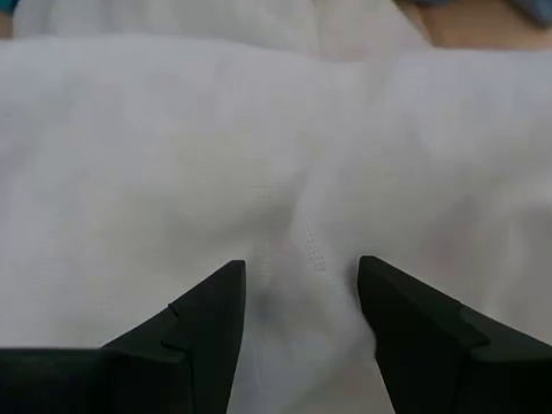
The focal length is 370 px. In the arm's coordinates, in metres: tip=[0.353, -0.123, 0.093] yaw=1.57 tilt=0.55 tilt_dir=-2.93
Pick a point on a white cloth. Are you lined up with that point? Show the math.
White cloth: at (125, 160)
Spot straight below the gripper: (308, 276)
Offset right in the picture ≈ -0.067 m
Offset up in the picture ≈ 0.043 m
Picture right, in the arm's axes = (cos(yaw), sin(yaw)) = (cos(1.57), sin(1.57)) = (0.001, 1.000)
Picture up, in the arm's axes = (-sin(yaw), cos(yaw)) = (-1.000, 0.001)
Move = offset right · picture right + offset up · picture up = -0.067 · (0.001, 1.000) + 0.043 · (-1.000, 0.001) = (-0.043, -0.067) m
Target = tip + move = (0.353, -0.123) + (-0.043, -0.067) = (0.310, -0.190) m
Distance to move = √((-0.043)² + (-0.067)²) = 0.080 m
Lined up (within 0.02 m)? 0.080 ≥ 0.02, so no
